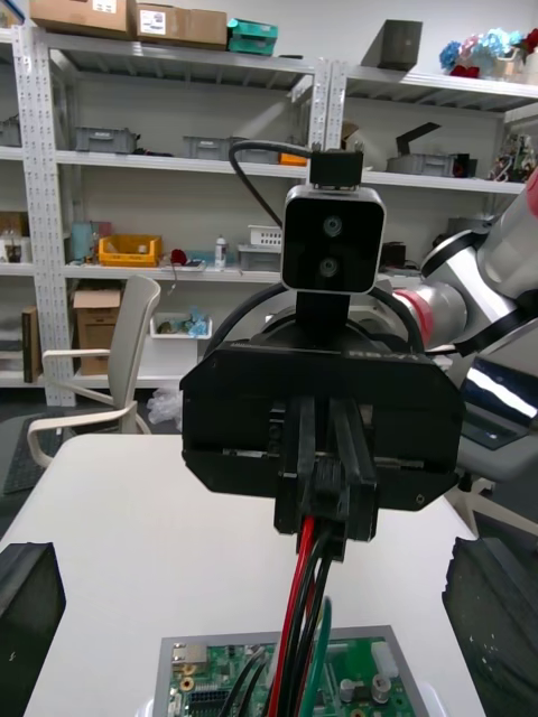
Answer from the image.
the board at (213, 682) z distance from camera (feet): 1.0
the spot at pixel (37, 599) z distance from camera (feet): 0.3
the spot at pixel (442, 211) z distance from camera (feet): 10.0
